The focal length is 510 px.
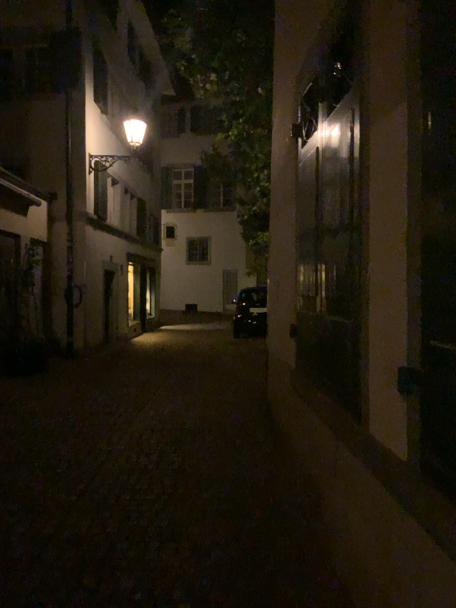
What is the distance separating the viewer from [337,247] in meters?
2.72

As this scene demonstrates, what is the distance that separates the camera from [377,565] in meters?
2.08

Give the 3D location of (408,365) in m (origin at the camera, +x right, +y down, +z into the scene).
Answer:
(0.64, 0.24, 1.81)

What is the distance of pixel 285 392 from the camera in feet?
14.7

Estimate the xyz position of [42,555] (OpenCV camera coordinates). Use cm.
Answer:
(-105, 147, 290)

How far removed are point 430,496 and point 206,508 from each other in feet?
7.20

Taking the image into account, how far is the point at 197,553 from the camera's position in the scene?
2.91 meters

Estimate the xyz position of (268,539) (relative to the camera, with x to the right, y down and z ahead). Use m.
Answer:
(0.25, 1.45, 3.05)

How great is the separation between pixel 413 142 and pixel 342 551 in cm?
197

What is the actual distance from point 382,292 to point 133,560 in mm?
2033

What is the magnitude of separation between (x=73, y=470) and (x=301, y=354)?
216 centimetres

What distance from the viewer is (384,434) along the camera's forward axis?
2088mm

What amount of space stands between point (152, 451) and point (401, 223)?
11.5 feet

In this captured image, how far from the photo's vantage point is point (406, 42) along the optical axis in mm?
1823

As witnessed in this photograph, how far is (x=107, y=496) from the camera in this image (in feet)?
12.2

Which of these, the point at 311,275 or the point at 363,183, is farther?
the point at 311,275

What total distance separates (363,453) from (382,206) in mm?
1091

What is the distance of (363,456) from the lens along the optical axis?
228 centimetres

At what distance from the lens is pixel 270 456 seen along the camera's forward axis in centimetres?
450
